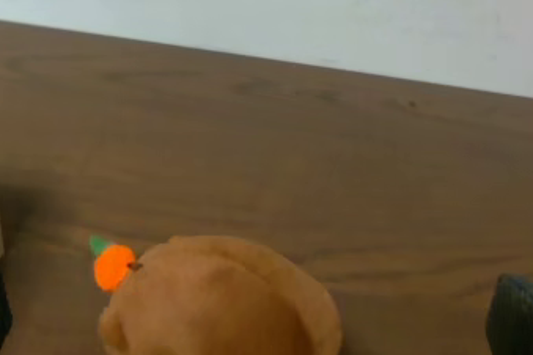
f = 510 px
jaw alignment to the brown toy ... 0.9 cm left, 8.1 cm down
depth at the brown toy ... 19.7 cm
